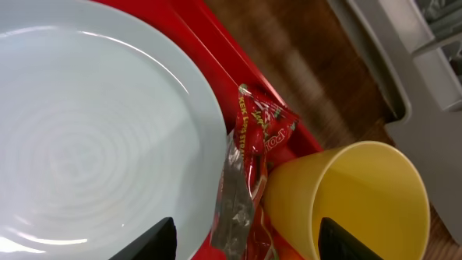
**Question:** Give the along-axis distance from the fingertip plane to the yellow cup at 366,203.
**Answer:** Approximately 5.7 centimetres.

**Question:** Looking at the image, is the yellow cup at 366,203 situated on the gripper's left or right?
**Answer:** Right.

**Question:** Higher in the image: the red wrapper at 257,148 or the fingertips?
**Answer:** The red wrapper at 257,148.

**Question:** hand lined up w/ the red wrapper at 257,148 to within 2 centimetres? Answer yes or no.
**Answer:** Yes.

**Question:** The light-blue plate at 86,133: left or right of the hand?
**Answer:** Left.

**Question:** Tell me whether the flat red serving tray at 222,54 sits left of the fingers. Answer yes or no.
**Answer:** Yes.

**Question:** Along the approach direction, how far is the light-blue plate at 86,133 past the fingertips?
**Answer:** Approximately 7.5 centimetres.

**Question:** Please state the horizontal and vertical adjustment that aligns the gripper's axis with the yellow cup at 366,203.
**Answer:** Right: 7.6 centimetres, down: 3.5 centimetres.

